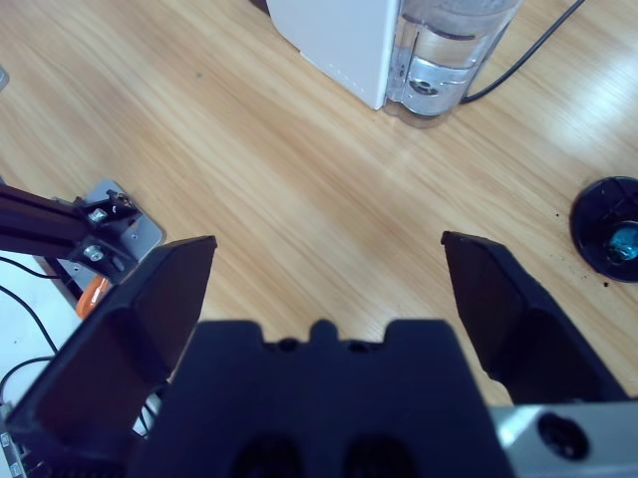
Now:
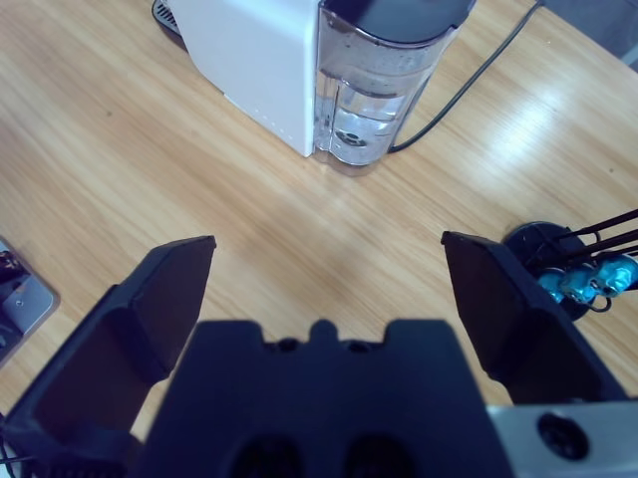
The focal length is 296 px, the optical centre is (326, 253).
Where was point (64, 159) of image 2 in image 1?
[164, 117]
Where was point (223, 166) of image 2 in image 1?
[298, 121]
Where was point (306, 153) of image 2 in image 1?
[376, 106]
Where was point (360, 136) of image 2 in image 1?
[432, 84]
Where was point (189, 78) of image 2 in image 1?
[268, 38]
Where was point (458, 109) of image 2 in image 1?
[538, 56]
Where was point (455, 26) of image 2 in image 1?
out of view
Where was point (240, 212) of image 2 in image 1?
[313, 164]
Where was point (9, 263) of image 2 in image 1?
[126, 202]
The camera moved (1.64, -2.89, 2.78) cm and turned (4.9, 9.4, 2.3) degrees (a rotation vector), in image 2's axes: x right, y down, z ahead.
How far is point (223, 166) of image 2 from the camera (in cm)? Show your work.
In image 1: (298, 121)
Lens distortion: small
With the camera's turn undone = (298, 121) rotated by (-4.9, -9.4, -2.3) degrees = (245, 149)
Shift in x = 245 − 223 = 22 px
Pixels from centre = 245 − 326 = -81 px
Depth = (focal length × move right − pixels from centre × move ahead) / shift = (296 × 1.64 − (-81) × 2.78) / 22 = (485.44 − (-225.18)) / 22 = 710.62 / 22 = 32.3 cm
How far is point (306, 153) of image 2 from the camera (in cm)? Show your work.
In image 1: (376, 106)
Lens distortion: small
With the camera's turn undone = (376, 106) rotated by (-4.9, -9.4, -2.3) degrees = (321, 137)
Shift in y = 137 − 153 = -16 px
Pixels from centre = 137 − 253 = -116 px
Depth = (focal length × move down − pixels from centre × move ahead) / shift = (296 × (-2.89) − (-116) × 2.78) / (-16) = (-855.44 − (-322.48)) / (-16) = -532.96 / (-16) = 33.3 cm
